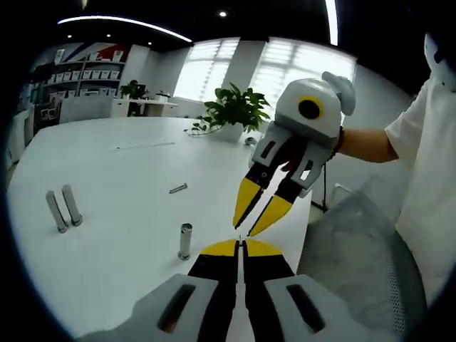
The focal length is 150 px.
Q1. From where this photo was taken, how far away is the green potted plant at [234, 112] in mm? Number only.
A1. 824

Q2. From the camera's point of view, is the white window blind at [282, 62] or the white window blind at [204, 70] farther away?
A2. white window blind at [204, 70]

